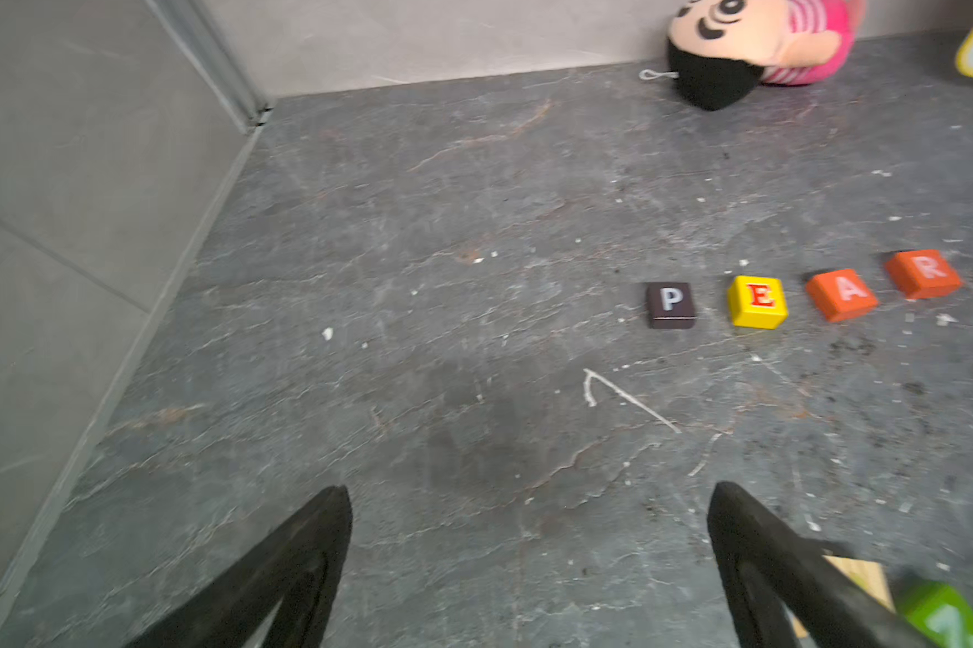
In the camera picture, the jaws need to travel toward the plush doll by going up.
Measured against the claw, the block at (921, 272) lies right.
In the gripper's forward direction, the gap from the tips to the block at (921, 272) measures 0.182 m.
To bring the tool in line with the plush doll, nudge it right.
